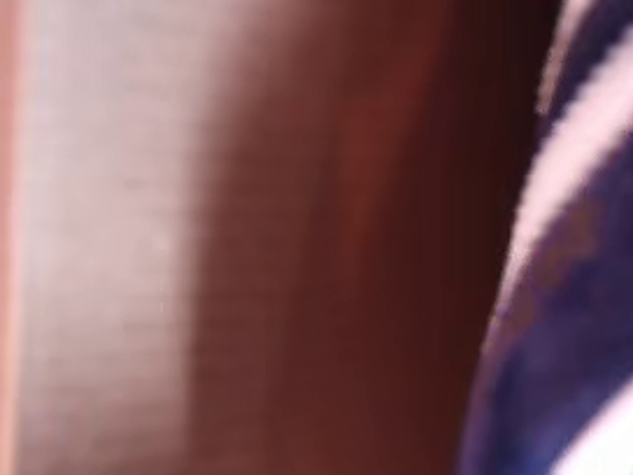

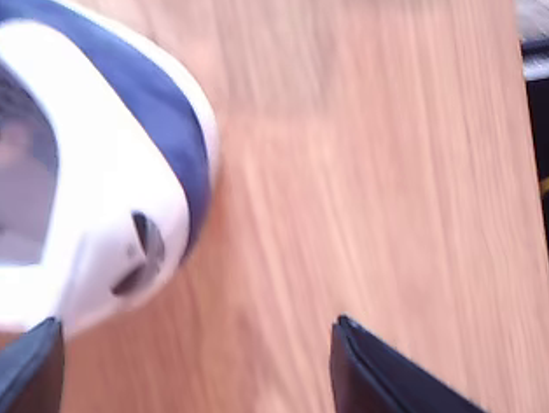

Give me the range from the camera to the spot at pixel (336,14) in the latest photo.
Somewhere near 22.6 centimetres.

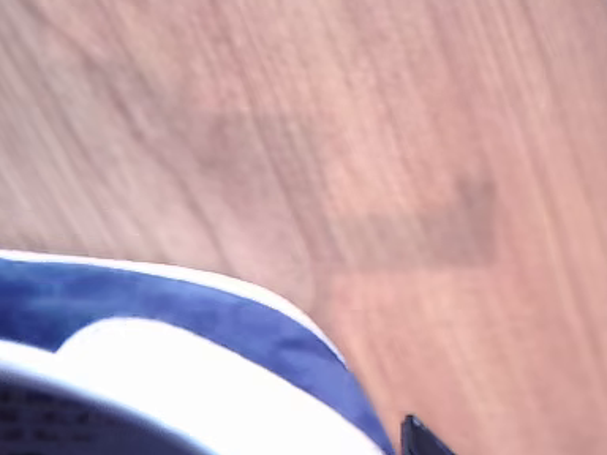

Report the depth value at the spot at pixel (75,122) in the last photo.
The depth is 16.0 centimetres.

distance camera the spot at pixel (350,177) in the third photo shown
Approximately 16.1 centimetres.

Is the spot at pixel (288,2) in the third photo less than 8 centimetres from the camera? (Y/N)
N

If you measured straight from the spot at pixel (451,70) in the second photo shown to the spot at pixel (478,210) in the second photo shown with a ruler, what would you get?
Best guess: 4.1 centimetres.

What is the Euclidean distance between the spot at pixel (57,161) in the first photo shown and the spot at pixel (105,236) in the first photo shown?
About 0.9 centimetres apart.

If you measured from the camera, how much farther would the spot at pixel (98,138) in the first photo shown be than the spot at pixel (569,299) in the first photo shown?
That's about 3.0 centimetres.

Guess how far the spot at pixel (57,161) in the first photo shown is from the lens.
Looks like 10.9 centimetres.

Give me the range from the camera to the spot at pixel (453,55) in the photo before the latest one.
That's 22.7 centimetres.

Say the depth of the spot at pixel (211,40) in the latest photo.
15.7 centimetres or so.

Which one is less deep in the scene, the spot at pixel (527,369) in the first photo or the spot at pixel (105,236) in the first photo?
The spot at pixel (527,369) in the first photo is nearer.

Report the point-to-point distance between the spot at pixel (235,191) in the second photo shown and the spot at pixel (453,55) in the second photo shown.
It comes to 7.4 centimetres.

